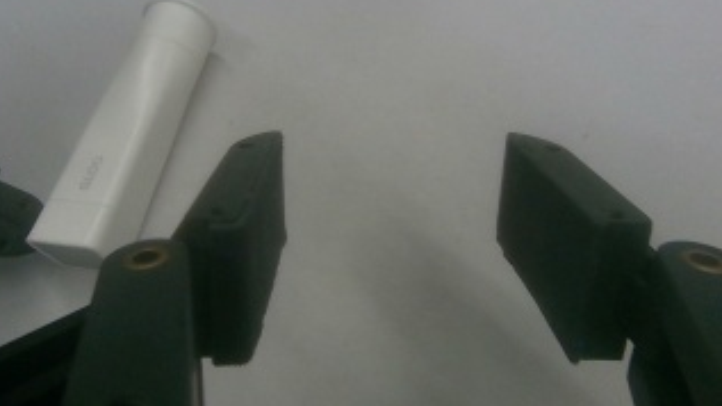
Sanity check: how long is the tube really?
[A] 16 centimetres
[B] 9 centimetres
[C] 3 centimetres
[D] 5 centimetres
[B] 9 centimetres
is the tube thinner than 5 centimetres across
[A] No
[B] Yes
[B] Yes
